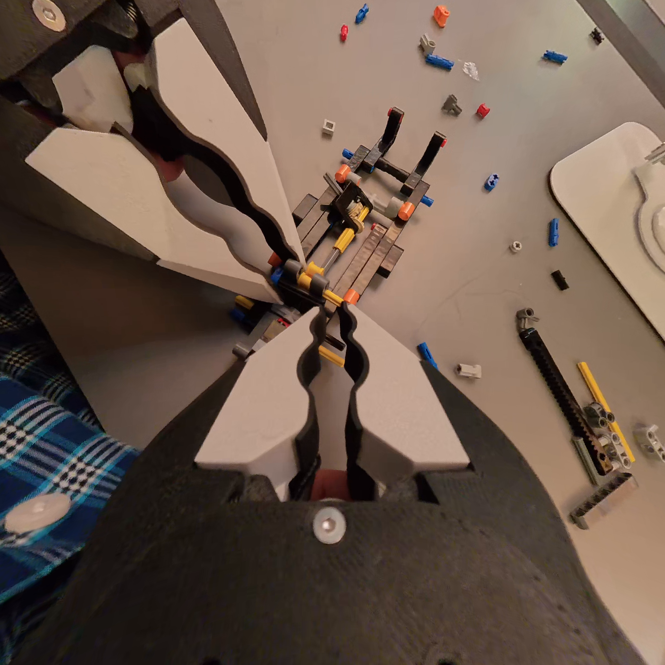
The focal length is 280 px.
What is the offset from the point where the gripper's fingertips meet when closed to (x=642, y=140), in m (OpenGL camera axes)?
(0.304, 0.174, -0.121)

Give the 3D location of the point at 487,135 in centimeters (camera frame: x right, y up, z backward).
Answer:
(13.1, 16.7, -23.6)

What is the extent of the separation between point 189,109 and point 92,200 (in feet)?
0.15

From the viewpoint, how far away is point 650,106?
0.30 meters

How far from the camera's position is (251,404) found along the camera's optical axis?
0.255 feet

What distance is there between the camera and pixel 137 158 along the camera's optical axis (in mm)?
92

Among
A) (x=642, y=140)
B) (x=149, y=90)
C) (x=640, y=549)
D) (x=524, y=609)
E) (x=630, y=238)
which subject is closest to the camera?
(x=524, y=609)

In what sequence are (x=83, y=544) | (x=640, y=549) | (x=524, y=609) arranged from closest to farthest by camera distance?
(x=524, y=609), (x=83, y=544), (x=640, y=549)

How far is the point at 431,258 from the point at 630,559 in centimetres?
23.2

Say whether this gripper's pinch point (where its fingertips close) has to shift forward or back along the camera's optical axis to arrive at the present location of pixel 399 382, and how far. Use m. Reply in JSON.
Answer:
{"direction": "back", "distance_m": 0.067}

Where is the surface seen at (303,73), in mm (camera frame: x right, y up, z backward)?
(-22, 194, -209)

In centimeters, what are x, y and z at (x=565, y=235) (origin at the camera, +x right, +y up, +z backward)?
(19.2, 8.0, -22.9)

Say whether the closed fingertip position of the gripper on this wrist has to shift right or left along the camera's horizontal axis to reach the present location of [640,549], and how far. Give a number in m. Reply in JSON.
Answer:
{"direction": "right", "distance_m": 0.199}

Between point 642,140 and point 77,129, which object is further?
point 642,140

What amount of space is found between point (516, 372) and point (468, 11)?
342 mm

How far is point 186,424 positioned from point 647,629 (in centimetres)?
29.4

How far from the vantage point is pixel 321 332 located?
0.12 m

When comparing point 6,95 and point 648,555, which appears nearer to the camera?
point 6,95

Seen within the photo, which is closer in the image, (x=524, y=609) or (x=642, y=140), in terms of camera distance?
(x=524, y=609)

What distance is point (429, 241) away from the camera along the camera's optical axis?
0.658 ft

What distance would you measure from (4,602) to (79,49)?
5.52 inches

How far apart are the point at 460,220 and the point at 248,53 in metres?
0.20

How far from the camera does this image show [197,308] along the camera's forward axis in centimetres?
15.8

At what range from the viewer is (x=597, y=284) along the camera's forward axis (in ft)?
0.74

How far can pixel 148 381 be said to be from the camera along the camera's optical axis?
144 mm

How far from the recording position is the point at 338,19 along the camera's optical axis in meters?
0.23

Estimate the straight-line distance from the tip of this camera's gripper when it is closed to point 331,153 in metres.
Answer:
0.12
